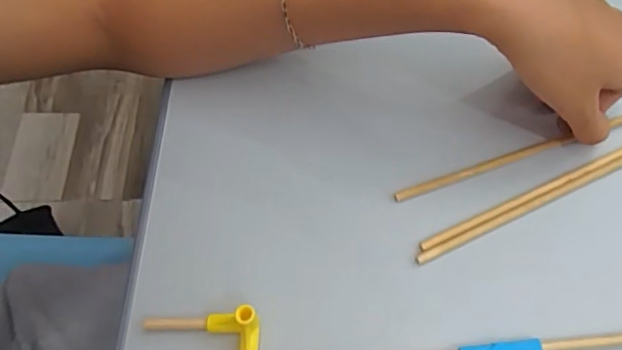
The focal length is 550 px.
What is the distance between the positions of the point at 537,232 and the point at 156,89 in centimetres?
92.7

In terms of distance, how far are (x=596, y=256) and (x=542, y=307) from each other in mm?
44

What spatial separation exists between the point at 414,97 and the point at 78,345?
0.293 meters

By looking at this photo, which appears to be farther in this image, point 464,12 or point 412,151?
point 412,151

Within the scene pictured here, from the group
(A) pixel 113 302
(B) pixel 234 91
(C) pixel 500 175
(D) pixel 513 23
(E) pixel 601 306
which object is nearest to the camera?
(D) pixel 513 23

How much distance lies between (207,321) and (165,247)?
0.049 m

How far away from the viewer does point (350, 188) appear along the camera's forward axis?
1.012ft

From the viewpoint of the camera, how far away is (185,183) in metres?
0.316

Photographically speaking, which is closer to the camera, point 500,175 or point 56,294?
point 500,175

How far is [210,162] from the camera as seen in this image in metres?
0.320

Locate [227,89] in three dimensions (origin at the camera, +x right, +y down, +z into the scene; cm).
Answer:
(-5.0, -5.3, 34.3)

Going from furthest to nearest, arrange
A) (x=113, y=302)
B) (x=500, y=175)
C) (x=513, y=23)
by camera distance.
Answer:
1. (x=113, y=302)
2. (x=500, y=175)
3. (x=513, y=23)

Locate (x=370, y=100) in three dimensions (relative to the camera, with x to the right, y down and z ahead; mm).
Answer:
(37, -46, 334)

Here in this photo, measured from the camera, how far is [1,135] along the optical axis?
104.3cm

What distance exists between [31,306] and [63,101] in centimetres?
71.2

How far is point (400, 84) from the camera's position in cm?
33.8

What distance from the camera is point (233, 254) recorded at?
29.8 cm

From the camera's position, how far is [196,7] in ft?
0.961

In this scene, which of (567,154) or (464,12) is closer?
(464,12)

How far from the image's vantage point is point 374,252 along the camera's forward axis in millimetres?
294

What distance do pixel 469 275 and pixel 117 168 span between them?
0.841 metres

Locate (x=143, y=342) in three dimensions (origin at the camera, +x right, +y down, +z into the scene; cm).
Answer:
(-7.9, 8.0, 28.2)

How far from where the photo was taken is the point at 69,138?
3.430 ft
